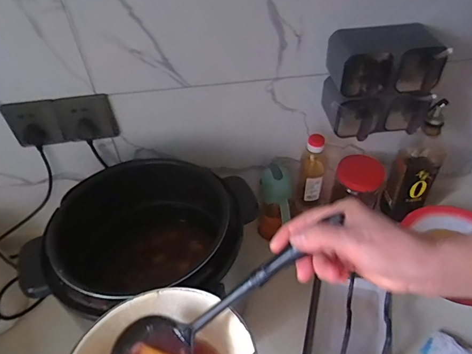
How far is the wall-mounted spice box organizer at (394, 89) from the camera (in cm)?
68.0
